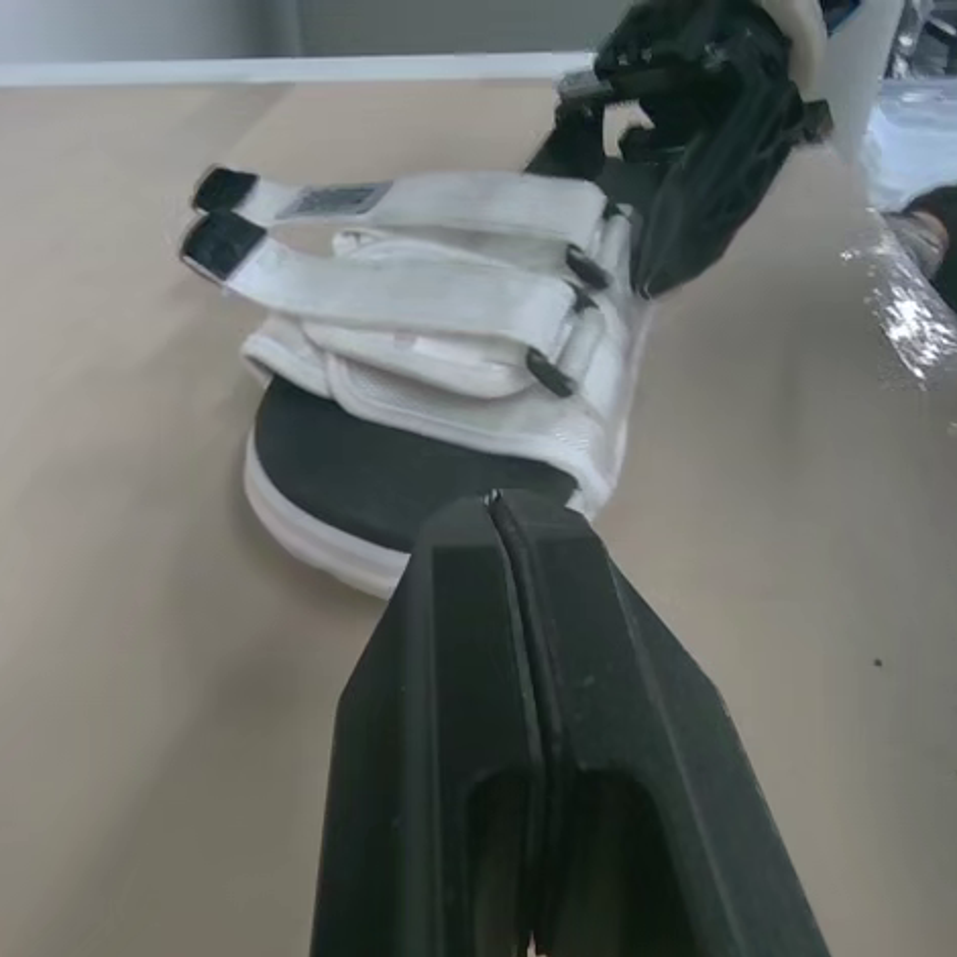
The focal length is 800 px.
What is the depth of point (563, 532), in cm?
7.6
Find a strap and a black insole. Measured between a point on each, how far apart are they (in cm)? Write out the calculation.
Strap: at (546, 208), depth ≈ 22.0 cm
Black insole: at (369, 479), depth ≈ 19.1 cm
Gap across the image ≈ 8.8 cm
Depth gap = 22.0 − 19.1 = 2.9 cm
Distance = √(gap across the image² + depth gap²) = √(8.8² + 2.9²) = 9.3 cm
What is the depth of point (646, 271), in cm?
22.5
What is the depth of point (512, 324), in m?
0.191
